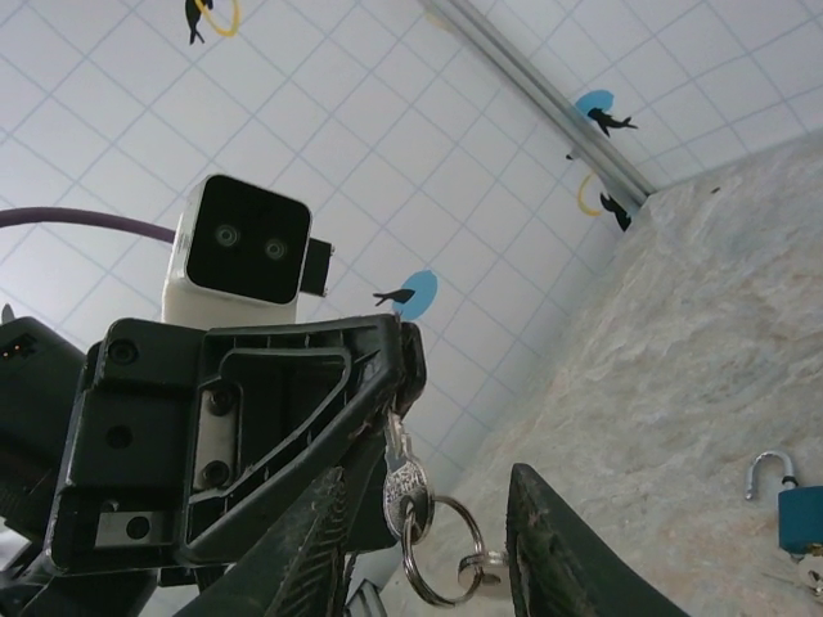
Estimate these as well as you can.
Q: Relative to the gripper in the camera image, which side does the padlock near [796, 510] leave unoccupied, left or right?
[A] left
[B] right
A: A
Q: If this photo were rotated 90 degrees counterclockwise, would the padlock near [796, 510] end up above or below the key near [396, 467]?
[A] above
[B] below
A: A
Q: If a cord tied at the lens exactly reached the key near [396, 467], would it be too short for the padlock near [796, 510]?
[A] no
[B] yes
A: B
